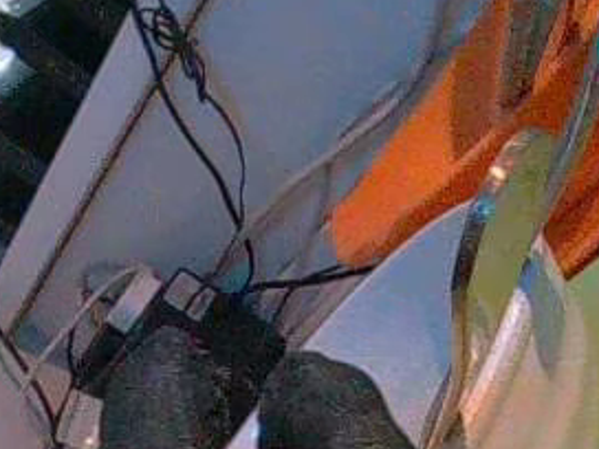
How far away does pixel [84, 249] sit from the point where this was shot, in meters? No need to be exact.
Roughly 0.76 m

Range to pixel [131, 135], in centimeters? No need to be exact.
Roughly 67 cm

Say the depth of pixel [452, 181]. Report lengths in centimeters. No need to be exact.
Roughly 33 cm

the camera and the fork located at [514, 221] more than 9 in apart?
Nope

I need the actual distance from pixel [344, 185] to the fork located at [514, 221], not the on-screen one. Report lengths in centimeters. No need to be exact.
Roughly 47 cm

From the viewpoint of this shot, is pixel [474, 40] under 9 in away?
Nope

